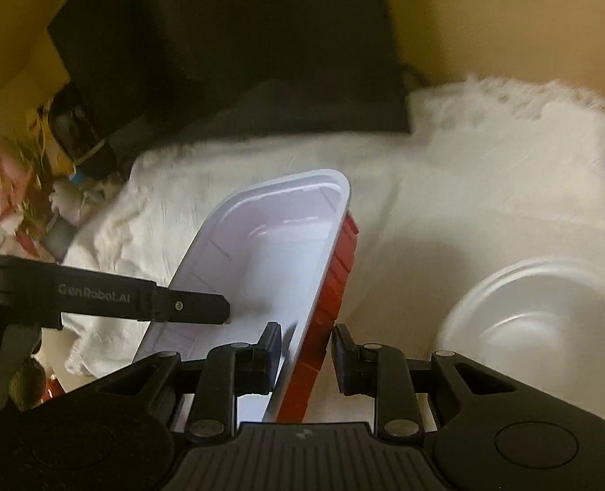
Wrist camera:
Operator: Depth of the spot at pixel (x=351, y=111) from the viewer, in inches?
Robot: 15.7 in from the camera.
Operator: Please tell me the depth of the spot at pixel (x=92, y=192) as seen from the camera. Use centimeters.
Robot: It's about 86.2 cm away.
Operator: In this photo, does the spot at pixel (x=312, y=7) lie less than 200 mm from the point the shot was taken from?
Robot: No.
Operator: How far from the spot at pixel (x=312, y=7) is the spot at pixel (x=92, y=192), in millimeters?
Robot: Looks like 872 mm.
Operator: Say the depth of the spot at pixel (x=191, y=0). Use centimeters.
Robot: The spot at pixel (x=191, y=0) sits about 35.4 cm away.
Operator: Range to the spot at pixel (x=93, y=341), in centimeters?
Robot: Roughly 43.6 cm.
